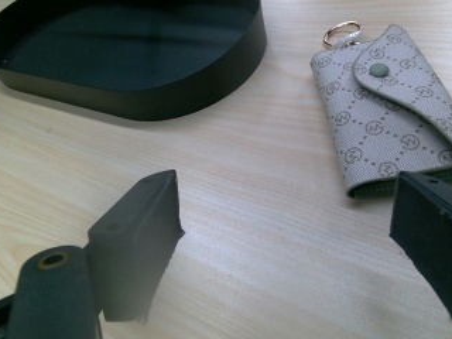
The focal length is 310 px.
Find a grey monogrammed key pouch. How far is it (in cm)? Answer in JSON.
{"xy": [400, 129], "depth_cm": 15.1}
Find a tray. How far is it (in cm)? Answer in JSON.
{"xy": [134, 60], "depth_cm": 26.7}
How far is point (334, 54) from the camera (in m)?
0.20
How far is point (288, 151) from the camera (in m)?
0.18
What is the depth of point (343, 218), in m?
0.15
